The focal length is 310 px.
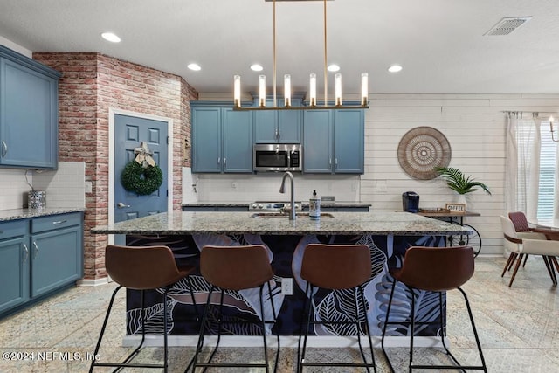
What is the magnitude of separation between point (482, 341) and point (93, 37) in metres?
4.54

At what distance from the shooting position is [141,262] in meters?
1.78

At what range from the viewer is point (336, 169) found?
4.67 m

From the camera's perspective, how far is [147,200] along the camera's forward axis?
3982 millimetres

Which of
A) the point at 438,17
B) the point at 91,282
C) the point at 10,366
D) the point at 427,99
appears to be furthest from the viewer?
the point at 427,99

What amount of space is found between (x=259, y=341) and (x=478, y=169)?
4.60 metres

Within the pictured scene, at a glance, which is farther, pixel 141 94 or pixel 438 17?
pixel 141 94

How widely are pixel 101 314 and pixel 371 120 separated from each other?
4.47 m

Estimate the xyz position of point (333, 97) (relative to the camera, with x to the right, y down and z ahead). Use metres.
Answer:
(0.87, -1.44, 4.94)

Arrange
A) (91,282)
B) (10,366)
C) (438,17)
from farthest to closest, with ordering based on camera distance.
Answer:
(91,282) > (438,17) > (10,366)

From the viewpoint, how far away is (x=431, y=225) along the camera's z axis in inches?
82.6

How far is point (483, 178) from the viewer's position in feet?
16.5

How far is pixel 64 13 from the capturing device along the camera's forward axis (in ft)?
9.04

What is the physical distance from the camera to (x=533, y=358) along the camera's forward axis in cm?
213

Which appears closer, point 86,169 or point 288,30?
point 288,30

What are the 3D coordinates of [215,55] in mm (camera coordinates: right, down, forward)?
(-757, -1546, 3609)

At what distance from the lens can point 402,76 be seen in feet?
13.9

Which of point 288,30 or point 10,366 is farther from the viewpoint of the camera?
point 288,30

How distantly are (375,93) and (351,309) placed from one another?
151 inches

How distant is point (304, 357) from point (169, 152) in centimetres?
319

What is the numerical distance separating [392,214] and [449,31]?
1.92 meters

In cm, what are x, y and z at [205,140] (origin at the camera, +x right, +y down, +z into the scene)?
(-113, -71, 470)

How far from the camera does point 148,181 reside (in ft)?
12.7
